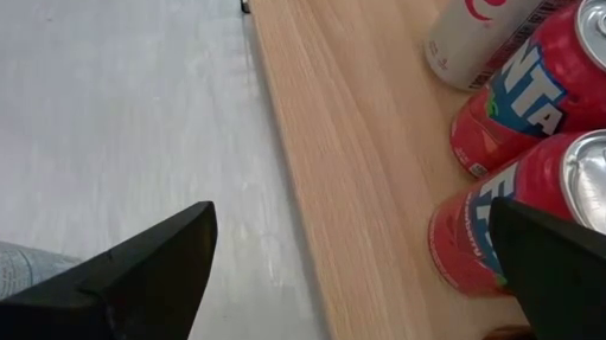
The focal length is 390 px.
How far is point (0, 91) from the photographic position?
12.38 inches

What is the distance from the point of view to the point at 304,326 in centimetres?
27.2

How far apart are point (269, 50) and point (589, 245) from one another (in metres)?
0.259

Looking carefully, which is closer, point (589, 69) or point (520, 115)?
point (589, 69)

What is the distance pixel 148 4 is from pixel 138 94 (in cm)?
9.7

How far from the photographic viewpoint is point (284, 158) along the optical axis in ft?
1.020

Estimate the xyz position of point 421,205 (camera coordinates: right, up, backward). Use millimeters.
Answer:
(81, -24, -259)

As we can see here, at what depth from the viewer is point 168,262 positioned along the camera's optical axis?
0.080 meters

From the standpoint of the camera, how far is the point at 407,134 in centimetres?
27.7

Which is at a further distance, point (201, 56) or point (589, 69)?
point (201, 56)

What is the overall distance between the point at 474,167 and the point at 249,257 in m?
0.173

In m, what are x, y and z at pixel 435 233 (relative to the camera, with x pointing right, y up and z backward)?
(0.084, -0.040, -0.240)

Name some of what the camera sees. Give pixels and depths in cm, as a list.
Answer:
- light-wood shelf (346, 147): 27.1 cm

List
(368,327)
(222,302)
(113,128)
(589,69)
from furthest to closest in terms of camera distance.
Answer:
(113,128)
(222,302)
(368,327)
(589,69)

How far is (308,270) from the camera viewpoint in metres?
0.284

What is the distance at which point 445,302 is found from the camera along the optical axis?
239 millimetres

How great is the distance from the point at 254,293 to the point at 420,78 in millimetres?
205

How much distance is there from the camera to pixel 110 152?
0.995 feet
